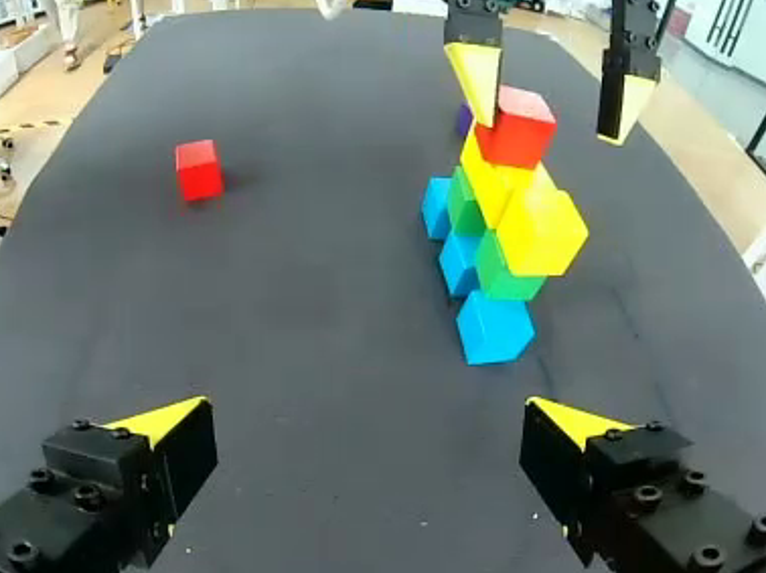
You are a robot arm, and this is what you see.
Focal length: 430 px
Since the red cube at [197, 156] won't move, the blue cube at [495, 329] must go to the left in the image to meet it.
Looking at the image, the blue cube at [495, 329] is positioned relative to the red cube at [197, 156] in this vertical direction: down.
